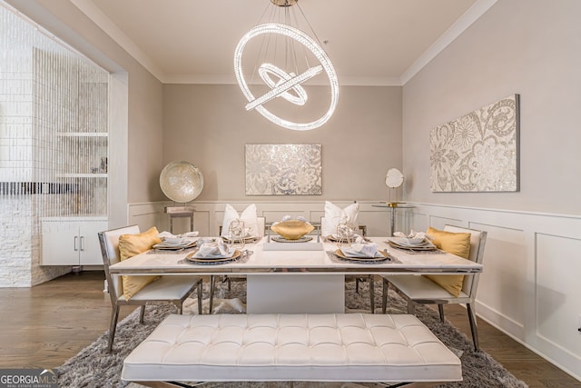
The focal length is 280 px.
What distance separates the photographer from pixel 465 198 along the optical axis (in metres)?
2.85

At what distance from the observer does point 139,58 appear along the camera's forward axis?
3586 millimetres

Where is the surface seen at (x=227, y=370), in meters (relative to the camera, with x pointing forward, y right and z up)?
(1.19, -0.27, -0.74)

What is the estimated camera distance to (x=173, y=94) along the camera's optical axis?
4.35m

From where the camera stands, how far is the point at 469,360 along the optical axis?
74.2 inches

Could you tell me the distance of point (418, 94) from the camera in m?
3.89

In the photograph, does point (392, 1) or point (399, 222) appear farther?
point (399, 222)

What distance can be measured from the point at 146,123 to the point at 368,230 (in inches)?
140

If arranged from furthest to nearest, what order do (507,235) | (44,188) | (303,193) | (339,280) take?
(303,193), (44,188), (507,235), (339,280)

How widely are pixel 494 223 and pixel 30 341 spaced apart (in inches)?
152

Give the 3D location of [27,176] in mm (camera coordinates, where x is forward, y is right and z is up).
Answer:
(2945, -2737, 180)

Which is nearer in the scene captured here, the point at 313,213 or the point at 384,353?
the point at 384,353

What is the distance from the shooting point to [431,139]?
345 cm

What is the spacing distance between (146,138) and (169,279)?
7.76 feet

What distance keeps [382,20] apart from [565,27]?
1.51 meters

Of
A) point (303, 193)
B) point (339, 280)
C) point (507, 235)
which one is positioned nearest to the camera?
point (339, 280)

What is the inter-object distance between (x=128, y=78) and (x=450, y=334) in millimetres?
4193

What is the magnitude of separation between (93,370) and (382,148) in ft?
13.7

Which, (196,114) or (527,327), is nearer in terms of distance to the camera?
(527,327)

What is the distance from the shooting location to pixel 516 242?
2213 mm

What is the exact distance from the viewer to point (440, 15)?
2.81 m

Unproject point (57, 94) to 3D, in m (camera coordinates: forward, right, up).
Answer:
(2.91, -2.40, 1.02)

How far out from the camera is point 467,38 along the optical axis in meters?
2.82
